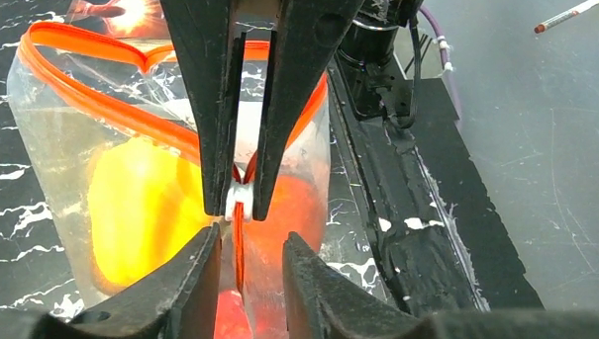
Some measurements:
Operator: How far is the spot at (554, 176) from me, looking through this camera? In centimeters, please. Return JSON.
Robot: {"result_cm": 46.7}
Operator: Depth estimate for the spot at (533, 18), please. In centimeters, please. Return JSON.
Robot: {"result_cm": 60.6}
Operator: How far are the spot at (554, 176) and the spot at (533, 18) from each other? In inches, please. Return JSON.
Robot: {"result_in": 10.0}
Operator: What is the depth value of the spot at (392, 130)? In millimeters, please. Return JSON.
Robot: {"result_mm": 477}
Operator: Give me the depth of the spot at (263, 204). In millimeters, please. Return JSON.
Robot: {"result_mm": 152}
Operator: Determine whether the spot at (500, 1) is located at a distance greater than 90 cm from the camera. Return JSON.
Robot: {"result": false}
